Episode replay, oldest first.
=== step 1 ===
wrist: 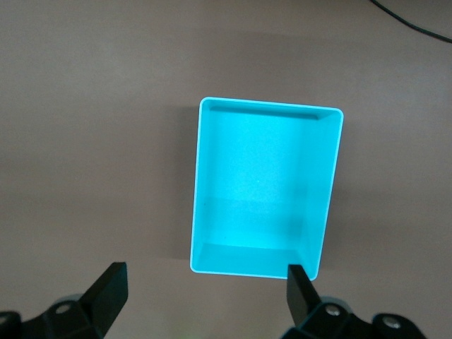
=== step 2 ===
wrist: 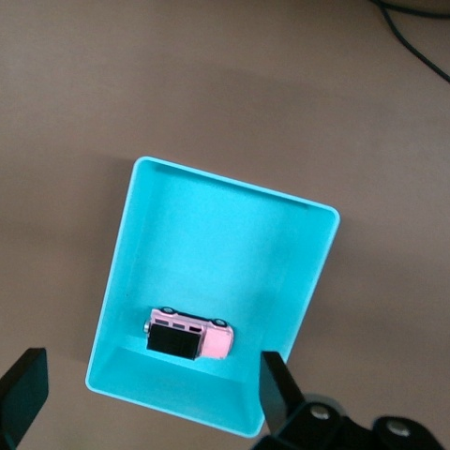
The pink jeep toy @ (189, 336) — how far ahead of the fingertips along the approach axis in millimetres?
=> 332
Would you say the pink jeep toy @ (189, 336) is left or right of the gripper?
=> right
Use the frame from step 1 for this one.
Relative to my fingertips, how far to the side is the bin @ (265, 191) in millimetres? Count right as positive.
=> +94
